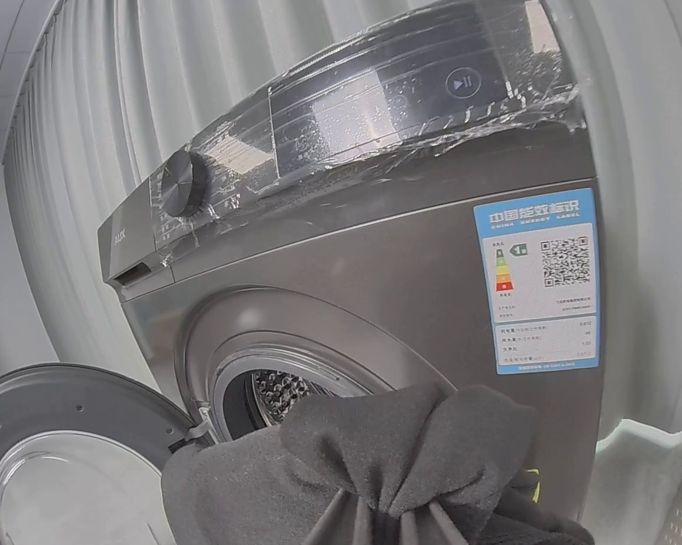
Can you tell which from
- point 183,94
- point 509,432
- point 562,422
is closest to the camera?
point 509,432

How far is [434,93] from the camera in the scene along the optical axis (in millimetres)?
153

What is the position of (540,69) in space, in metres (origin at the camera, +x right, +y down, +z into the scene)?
(0.096, -0.107, 0.123)

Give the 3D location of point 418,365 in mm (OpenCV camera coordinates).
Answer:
(57, 68, 214)

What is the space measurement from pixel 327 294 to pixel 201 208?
13.9 centimetres

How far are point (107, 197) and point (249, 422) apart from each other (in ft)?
4.567

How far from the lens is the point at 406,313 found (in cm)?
20.4

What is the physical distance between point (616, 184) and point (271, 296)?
2.339ft

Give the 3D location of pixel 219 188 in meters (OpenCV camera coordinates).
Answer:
(-0.101, -0.071, 0.249)

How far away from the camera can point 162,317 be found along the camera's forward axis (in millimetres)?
374

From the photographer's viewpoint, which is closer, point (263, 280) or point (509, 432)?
point (509, 432)

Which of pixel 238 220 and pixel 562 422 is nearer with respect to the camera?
pixel 562 422

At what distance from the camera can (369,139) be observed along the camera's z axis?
0.175 meters

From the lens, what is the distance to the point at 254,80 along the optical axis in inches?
32.78

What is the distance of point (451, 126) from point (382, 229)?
75 mm

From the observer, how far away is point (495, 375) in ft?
0.599

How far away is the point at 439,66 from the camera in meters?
0.149

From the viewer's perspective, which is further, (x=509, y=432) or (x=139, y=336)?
(x=139, y=336)

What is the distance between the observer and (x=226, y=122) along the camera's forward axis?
24.2 cm

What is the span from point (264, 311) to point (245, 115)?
170 mm

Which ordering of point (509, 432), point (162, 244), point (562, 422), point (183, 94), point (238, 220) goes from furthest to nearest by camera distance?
1. point (183, 94)
2. point (162, 244)
3. point (238, 220)
4. point (562, 422)
5. point (509, 432)

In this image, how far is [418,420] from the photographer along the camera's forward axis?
76 millimetres

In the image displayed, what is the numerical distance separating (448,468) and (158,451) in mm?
468
